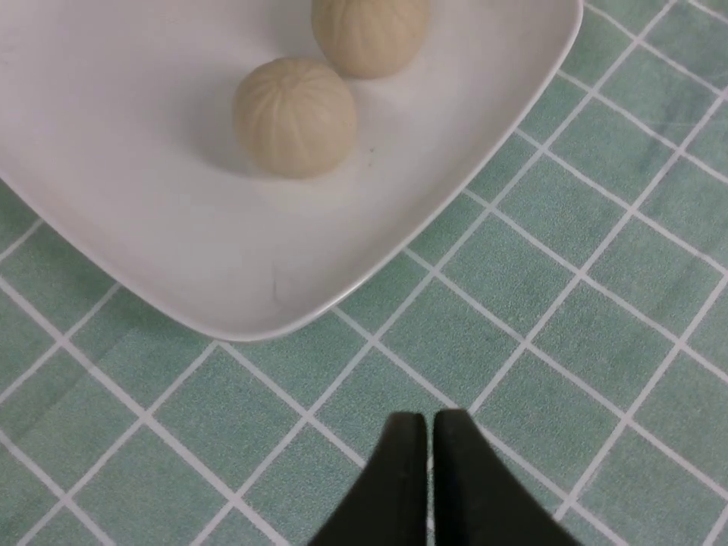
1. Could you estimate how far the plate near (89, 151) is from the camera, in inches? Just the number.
12.3
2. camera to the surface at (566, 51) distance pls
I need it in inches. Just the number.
11.8
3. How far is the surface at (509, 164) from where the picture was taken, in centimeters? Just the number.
30.9
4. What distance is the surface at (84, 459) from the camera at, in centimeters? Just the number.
26.6
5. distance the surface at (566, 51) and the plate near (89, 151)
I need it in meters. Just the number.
0.214
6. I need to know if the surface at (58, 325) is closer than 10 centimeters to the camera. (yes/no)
no
